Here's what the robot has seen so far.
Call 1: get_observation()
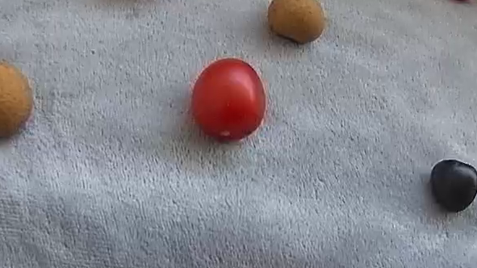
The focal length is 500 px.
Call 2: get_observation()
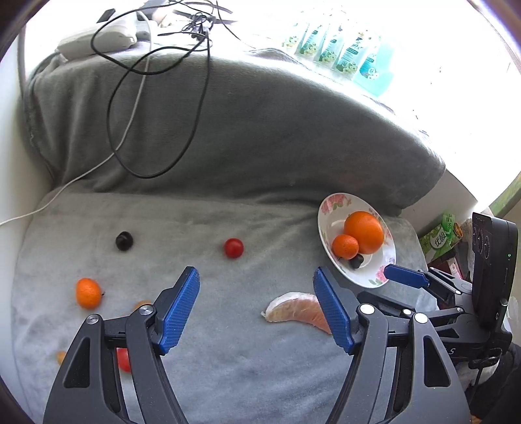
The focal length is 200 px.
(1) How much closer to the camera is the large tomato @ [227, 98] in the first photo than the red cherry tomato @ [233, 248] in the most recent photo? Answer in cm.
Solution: 5.6
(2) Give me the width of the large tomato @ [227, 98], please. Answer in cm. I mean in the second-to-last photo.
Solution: 3.1
